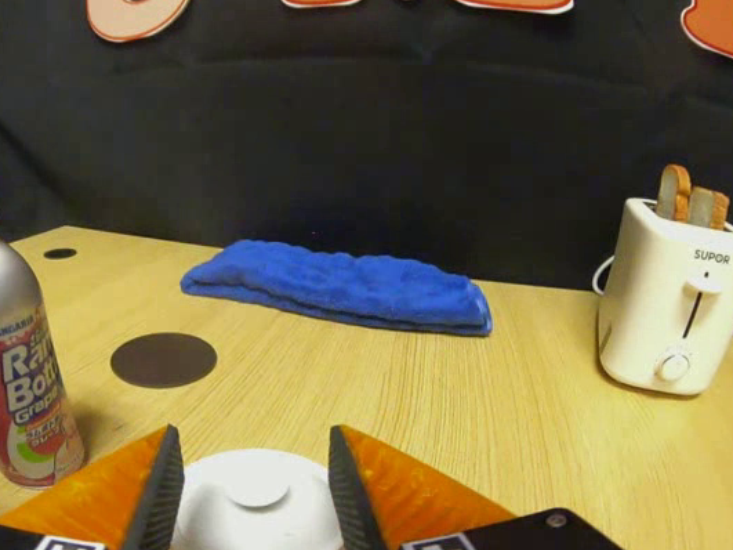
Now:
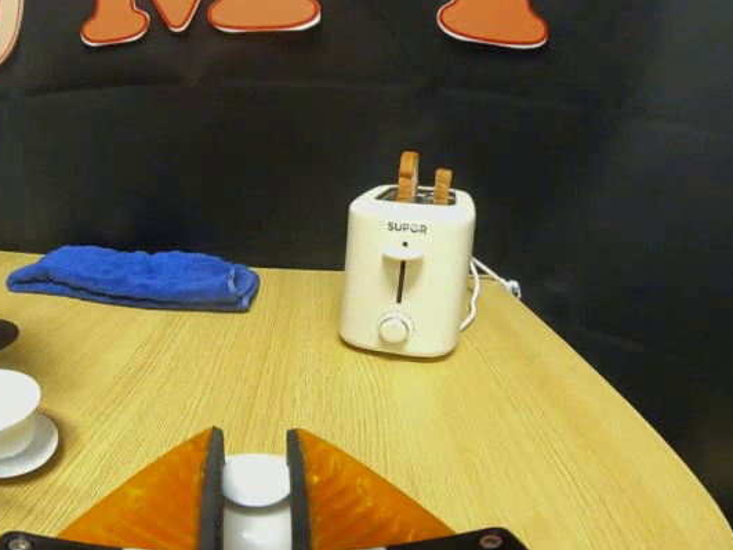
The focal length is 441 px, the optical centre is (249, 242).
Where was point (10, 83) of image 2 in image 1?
[181, 48]
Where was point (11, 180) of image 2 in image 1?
[182, 159]
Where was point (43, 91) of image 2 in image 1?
[226, 58]
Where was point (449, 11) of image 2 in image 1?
[690, 16]
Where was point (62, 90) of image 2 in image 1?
[253, 58]
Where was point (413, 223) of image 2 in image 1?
[718, 252]
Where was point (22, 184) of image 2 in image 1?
[196, 164]
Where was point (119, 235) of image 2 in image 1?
[318, 232]
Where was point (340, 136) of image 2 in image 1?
[589, 137]
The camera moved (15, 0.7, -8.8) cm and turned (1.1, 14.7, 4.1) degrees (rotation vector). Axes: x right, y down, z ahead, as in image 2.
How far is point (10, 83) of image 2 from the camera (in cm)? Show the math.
Same point in image 1: (181, 48)
Lens distortion: too large to triangulate
Depth by eye ≈ 65.9 cm
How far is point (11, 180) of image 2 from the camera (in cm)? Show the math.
Same point in image 1: (182, 159)
Lens distortion: too large to triangulate
Depth by eye ≈ 71.3 cm
